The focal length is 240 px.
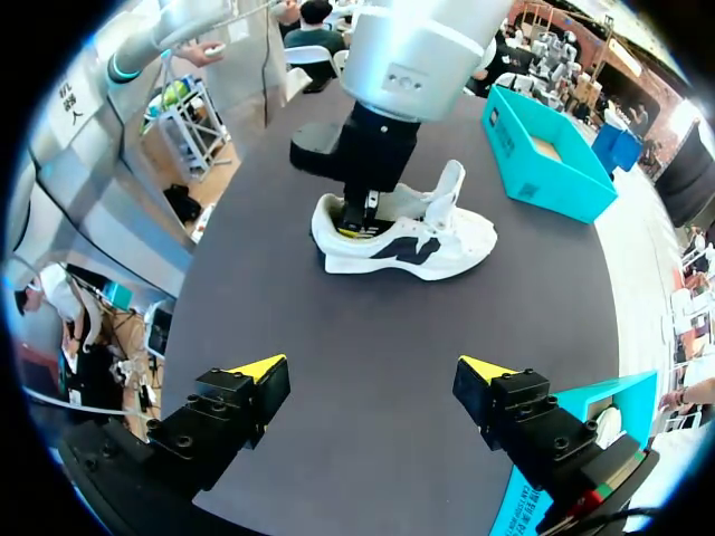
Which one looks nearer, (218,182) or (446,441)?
(446,441)

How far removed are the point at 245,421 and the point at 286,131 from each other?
0.678 meters

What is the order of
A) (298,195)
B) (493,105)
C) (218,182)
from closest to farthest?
(298,195)
(493,105)
(218,182)

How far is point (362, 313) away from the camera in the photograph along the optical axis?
346 mm

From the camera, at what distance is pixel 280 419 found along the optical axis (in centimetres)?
27.9

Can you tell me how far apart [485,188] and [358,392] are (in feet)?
1.544

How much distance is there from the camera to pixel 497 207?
16.99 inches

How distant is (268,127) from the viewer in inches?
21.47

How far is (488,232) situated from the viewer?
336 mm

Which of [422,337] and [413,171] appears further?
[413,171]

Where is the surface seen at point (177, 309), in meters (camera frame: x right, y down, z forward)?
(-0.379, 0.068, 0.335)

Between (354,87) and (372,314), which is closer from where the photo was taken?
(354,87)

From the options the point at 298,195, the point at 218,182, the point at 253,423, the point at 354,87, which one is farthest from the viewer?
the point at 218,182

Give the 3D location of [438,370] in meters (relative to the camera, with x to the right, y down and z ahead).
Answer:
(0.095, 0.138, 0.313)

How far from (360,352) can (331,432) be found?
0.424ft

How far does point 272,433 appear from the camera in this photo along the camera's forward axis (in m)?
0.268

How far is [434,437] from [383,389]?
0.108 metres

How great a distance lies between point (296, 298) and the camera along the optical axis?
0.353 metres

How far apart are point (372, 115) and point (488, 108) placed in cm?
60.6

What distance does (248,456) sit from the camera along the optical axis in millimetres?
247

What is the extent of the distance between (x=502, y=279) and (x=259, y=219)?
18.22 inches

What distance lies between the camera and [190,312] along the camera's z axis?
1.099 feet

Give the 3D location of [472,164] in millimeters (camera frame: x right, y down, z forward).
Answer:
(235, -262, 480)
